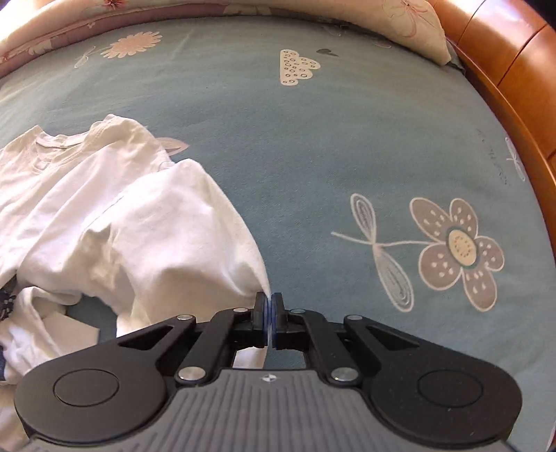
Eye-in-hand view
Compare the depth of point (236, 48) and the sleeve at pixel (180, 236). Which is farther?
Point (236, 48).

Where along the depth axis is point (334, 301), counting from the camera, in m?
Approx. 0.210 meters.

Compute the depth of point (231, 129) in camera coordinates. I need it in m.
Approx. 0.281 meters.

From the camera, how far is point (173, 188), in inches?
Approx. 6.4 inches.

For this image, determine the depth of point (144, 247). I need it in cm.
Approx. 14.1 centimeters.

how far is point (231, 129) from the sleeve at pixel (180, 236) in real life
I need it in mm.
Approx. 186 millimeters.

